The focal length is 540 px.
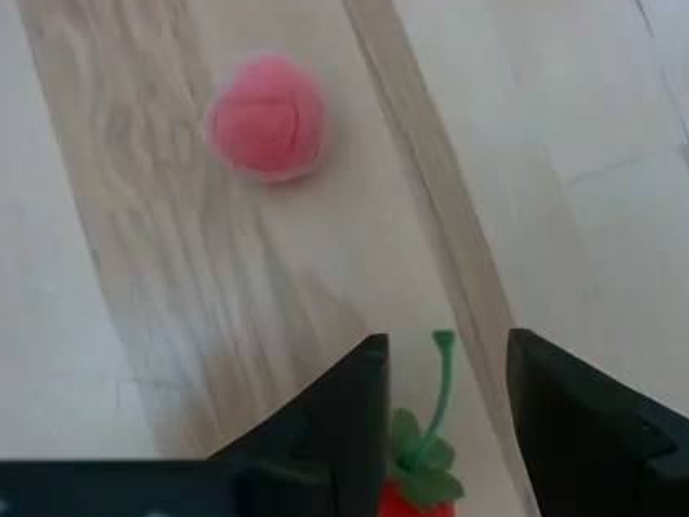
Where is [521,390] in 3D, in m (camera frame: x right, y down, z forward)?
(0.032, 0.024, 0.093)

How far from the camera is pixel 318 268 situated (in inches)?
5.96

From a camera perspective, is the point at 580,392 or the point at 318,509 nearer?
the point at 318,509

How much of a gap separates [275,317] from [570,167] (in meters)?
0.10

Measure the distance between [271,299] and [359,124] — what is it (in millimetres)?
56

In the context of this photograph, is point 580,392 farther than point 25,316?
No

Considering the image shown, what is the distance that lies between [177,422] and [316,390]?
8.4 cm

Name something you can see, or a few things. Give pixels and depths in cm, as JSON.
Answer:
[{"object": "pink ball", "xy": [268, 116], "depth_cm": 13.4}, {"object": "red strawberry", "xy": [417, 512], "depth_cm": 13.4}]

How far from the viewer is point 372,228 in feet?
0.50

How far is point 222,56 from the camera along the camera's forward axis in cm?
15.9

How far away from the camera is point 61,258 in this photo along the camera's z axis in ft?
0.50

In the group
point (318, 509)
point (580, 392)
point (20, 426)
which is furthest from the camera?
point (20, 426)

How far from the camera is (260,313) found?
15.0cm

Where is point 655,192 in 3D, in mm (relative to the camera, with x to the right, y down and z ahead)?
(93, -20, 152)

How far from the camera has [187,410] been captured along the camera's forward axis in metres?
0.15

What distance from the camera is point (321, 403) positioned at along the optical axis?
0.07 m

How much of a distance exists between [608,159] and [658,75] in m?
0.03

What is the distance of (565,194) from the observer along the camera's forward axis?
15.2 centimetres
